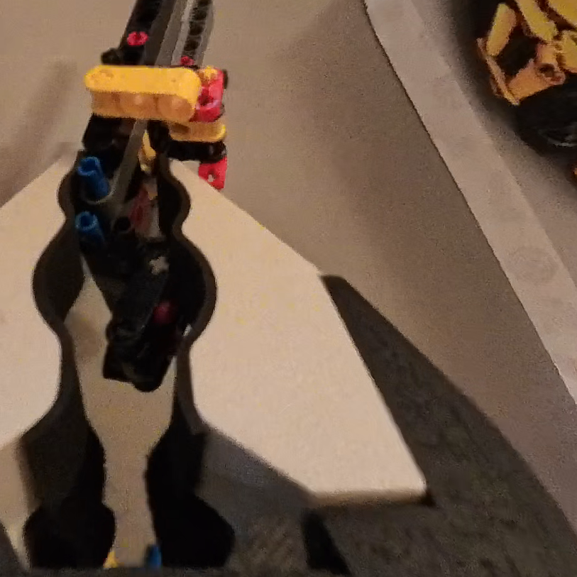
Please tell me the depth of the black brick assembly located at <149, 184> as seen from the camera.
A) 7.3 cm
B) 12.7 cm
B) 12.7 cm
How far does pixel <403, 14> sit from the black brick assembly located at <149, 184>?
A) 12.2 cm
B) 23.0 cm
B) 23.0 cm
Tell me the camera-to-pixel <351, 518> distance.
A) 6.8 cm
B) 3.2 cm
A) 6.8 cm
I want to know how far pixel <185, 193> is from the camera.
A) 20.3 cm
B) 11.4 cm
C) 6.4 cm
B) 11.4 cm
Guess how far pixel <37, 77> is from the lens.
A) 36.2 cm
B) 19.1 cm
B) 19.1 cm
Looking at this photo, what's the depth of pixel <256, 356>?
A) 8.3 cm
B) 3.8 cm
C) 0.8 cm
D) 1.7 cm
A) 8.3 cm
